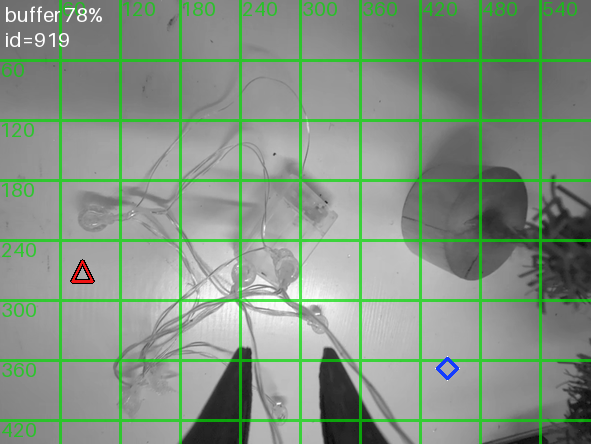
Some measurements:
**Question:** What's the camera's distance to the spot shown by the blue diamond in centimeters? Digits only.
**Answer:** 32.8

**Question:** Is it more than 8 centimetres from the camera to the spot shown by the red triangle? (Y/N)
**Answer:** Y

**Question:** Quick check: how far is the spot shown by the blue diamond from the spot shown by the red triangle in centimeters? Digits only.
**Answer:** 40.9

